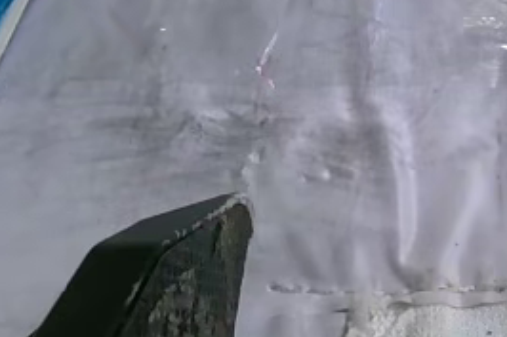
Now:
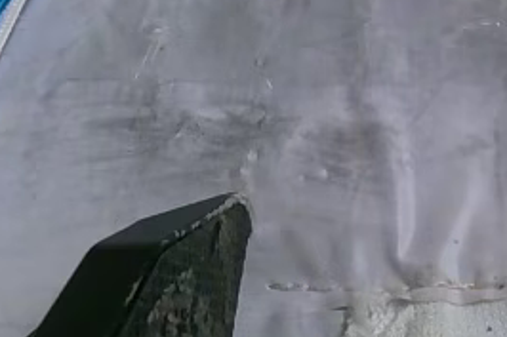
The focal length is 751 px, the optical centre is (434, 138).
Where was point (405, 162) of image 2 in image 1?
[406, 162]
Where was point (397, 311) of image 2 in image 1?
[398, 314]
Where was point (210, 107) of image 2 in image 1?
[213, 107]
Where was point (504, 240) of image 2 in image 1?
[505, 241]
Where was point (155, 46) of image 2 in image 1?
[158, 46]
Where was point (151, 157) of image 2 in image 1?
[153, 157]
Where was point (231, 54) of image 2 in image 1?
[234, 53]
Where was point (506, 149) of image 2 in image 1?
out of view
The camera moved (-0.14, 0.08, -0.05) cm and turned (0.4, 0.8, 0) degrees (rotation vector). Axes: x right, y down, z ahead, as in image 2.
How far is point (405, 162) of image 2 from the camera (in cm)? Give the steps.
In image 1: (406, 162)
Lens distortion: small
Corrected for the turn = (406, 162) rotated by (-0.4, -0.8, 0) degrees = (395, 167)
Disparity in x = 395 − 405 = -10 px
Pixels from centre = 395 − 434 = -39 px
Depth = (focal length × move right − pixels from centre × move ahead) / disparity = (751 × (-0.14) − (-39) × (-0.05)) / (-10) = (-105.14 − 1.95) / (-10) = -107.09 / (-10) = 10.7 cm
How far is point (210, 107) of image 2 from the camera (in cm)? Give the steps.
In image 1: (213, 107)
Lens distortion: small
Corrected for the turn = (213, 107) rotated by (-0.4, -0.8, 0) degrees = (202, 112)
Disparity in x = 202 − 210 = -8 px, too small to triangulate
Depth ≈ 12.4 cm
